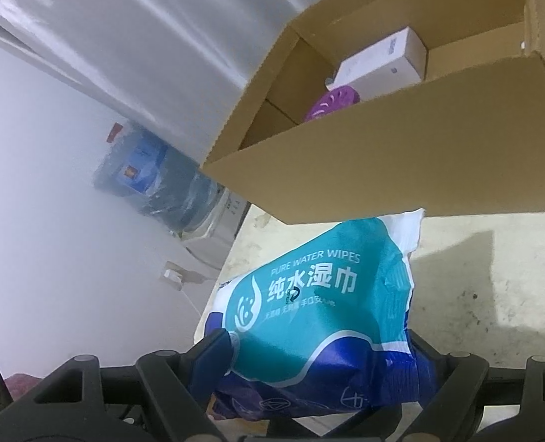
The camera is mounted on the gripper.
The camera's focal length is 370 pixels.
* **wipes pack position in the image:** (316, 315)
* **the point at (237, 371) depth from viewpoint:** 12.7 cm
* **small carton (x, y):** (383, 63)
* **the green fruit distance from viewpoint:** Not in view
